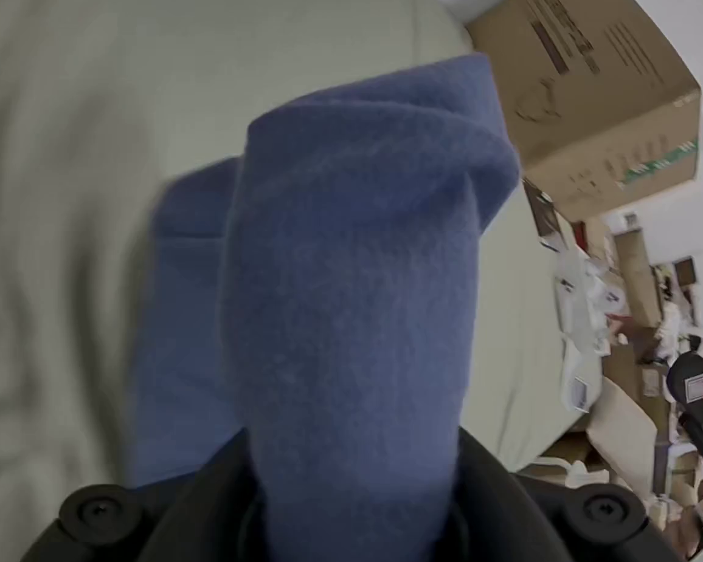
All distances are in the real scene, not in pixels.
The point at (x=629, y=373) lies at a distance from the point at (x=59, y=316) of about 67.5 in.
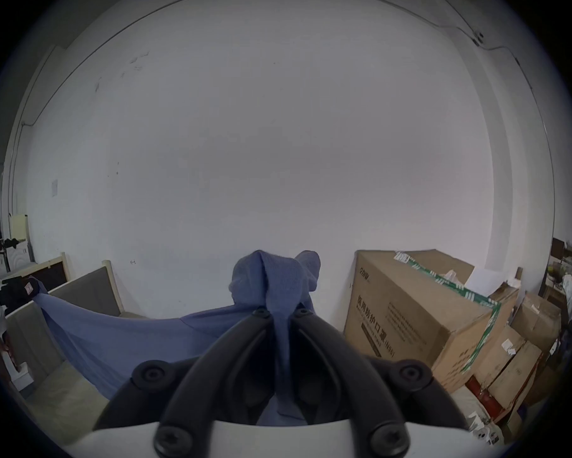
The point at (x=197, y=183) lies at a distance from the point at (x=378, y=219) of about 34.6 in.
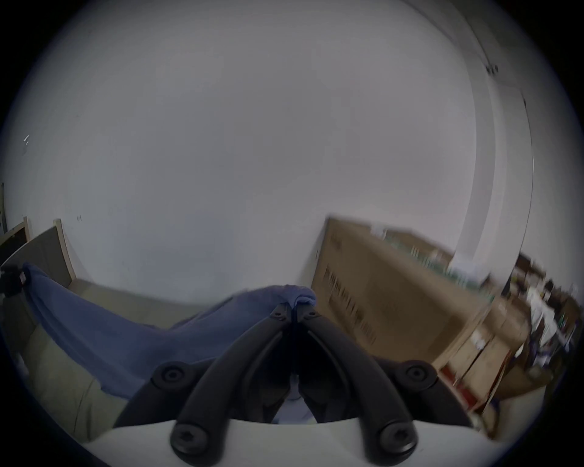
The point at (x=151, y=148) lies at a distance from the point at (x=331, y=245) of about 31.3 in.
